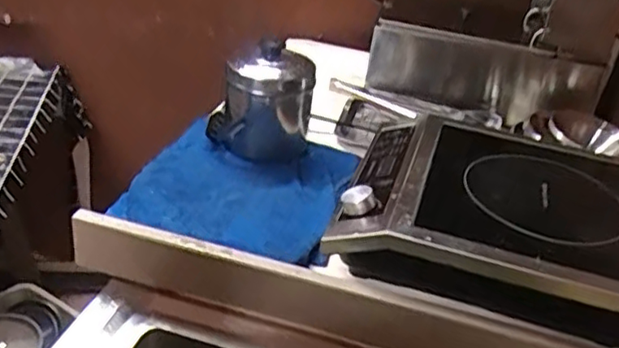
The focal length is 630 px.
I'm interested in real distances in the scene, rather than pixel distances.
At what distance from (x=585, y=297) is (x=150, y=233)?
483mm

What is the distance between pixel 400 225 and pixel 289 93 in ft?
1.215

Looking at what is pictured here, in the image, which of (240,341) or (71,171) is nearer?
(240,341)

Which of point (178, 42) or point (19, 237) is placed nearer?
point (178, 42)

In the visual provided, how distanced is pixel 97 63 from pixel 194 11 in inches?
12.39

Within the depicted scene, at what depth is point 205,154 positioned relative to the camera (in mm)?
1004

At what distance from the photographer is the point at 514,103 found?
145.8 centimetres

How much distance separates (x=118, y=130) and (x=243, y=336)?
1.084 m

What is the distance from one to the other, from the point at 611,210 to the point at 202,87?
1.095m

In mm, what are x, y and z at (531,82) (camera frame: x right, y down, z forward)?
(469, -193, 1328)

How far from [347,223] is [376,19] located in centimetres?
72.4

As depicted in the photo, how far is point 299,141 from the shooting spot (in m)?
1.090

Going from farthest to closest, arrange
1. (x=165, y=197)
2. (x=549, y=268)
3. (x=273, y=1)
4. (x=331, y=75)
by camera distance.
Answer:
1. (x=273, y=1)
2. (x=331, y=75)
3. (x=165, y=197)
4. (x=549, y=268)

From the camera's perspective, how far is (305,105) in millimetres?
1076

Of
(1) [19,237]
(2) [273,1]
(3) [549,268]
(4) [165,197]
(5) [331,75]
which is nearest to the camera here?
(3) [549,268]

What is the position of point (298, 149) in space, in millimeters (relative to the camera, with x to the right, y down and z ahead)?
(-19, -42, 1087)

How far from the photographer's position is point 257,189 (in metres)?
0.928

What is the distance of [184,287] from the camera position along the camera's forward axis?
751mm

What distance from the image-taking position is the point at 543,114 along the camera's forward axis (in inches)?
44.80

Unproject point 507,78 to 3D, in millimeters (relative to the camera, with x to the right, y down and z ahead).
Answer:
(438, -211, 1394)

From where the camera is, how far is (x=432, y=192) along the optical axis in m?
0.939

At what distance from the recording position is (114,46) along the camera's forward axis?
1640 millimetres

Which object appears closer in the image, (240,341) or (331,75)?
(240,341)
